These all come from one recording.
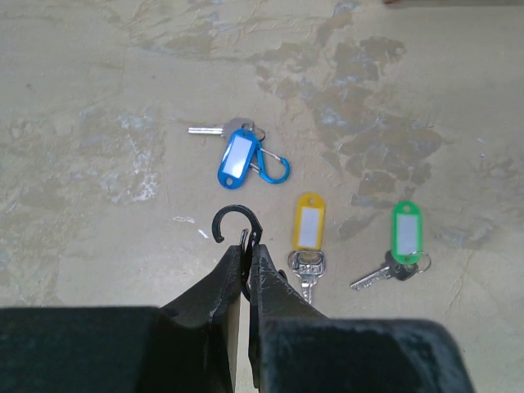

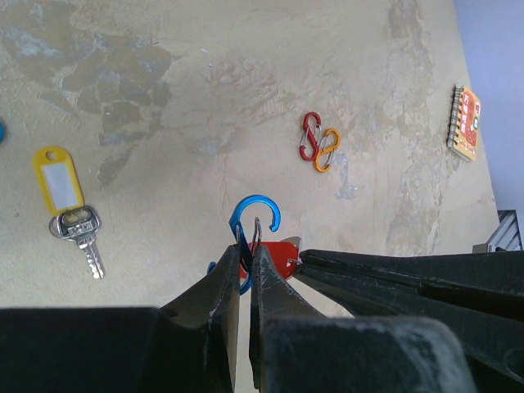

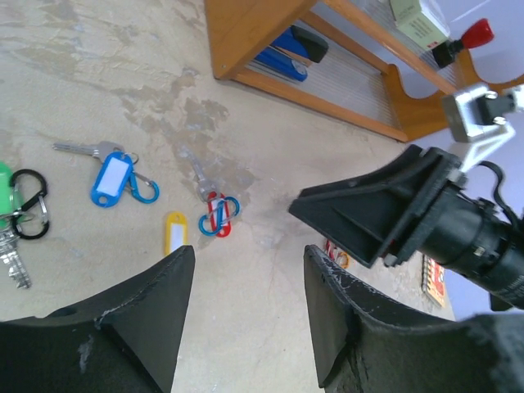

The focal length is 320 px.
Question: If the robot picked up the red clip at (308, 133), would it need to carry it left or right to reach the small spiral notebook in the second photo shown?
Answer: Right

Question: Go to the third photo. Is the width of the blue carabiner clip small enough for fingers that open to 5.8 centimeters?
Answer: Yep

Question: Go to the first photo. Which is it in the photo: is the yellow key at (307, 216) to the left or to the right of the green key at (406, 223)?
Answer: Left

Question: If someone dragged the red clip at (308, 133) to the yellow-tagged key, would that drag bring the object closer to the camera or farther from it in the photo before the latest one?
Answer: Closer

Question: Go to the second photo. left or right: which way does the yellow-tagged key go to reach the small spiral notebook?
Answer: Right

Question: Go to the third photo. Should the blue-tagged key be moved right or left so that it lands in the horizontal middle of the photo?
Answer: Right

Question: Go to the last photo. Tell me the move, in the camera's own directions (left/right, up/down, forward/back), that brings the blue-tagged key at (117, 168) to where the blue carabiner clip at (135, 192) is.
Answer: Right 1 centimeter, down 2 centimeters, forward 1 centimeter

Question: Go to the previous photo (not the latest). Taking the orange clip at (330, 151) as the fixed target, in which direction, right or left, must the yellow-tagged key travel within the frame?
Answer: Right

